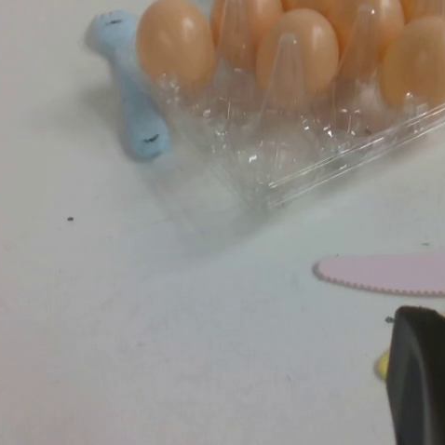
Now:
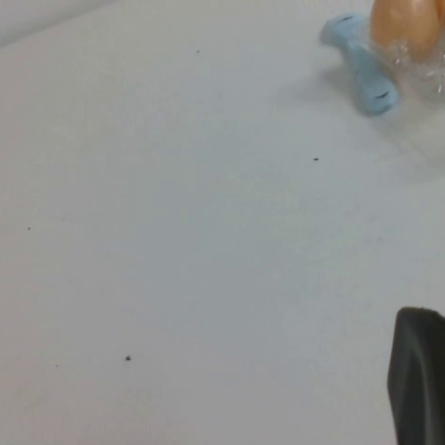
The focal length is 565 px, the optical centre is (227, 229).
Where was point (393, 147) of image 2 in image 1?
[161, 209]
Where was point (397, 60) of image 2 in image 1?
[168, 101]
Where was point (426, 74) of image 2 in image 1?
[200, 120]
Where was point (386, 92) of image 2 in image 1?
[156, 135]
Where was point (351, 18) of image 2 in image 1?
[121, 22]
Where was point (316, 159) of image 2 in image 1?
[69, 218]
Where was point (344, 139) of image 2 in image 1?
[106, 191]
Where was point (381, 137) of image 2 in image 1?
[148, 193]
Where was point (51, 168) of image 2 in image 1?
out of view
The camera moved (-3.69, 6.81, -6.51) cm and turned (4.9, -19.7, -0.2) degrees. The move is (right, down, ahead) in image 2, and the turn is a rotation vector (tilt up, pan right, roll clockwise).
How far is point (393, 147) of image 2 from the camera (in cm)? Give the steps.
Same point in image 1: (161, 209)
Lens distortion: small
With the camera's turn undone = (161, 209) rotated by (-4.9, 19.7, 0.2) degrees = (358, 258)
Shift in y = 258 - 147 = 111 px
Pixels from centre = 258 - 229 = 29 px
Depth = (focal length * move down - pixels from centre * move ahead) / shift = (565 * 6.81 - 29 * (-6.51)) / 111 = (3847.65 - (-188.79)) / 111 = 4036.44 / 111 = 36.4 cm
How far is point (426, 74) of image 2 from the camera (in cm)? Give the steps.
Same point in image 1: (200, 120)
Lens distortion: small
With the camera's turn undone = (200, 120) rotated by (-4.9, 19.7, 0.2) degrees = (399, 166)
Shift in y = 166 - 74 = 92 px
Pixels from centre = 166 - 229 = -63 px
Depth = (focal length * move down - pixels from centre * move ahead) / shift = (565 * 6.81 - (-63) * (-6.51)) / 92 = (3847.65 - 410.13) / 92 = 3437.52 / 92 = 37.4 cm
